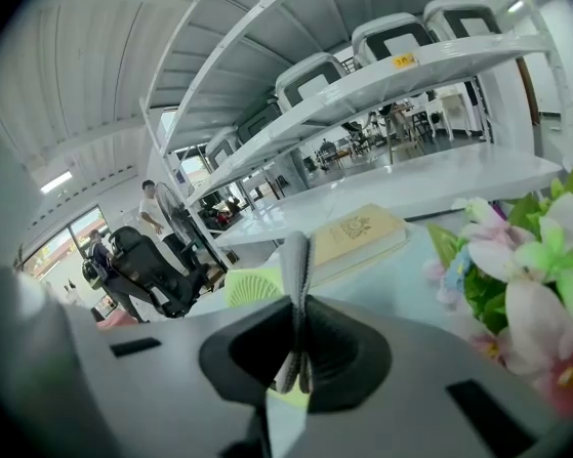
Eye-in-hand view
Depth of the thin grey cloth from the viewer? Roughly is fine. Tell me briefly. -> Estimated at 88 mm.
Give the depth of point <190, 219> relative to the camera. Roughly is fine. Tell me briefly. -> Its depth is about 1689 mm.
